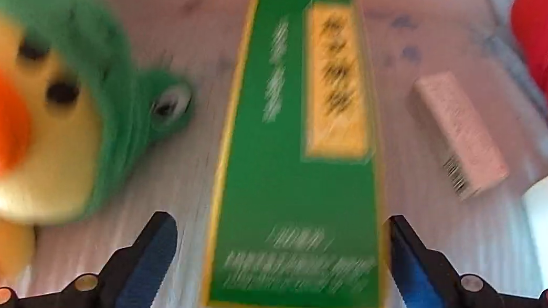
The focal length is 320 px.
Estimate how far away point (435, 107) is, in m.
0.178
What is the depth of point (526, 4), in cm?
14.0
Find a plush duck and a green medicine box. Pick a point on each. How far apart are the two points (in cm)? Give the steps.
Plush duck: pixel (33, 112), depth ≈ 10.1 cm
Green medicine box: pixel (316, 223), depth ≈ 10.1 cm
Offset across the image ≈ 11.4 cm
Depth offset = 10.1 - 10.1 = 0.0 cm
Total distance = √(offset across the image² + depth offset²) = √(11.4² + 0.0²) = 11.4 cm
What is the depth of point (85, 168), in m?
0.125
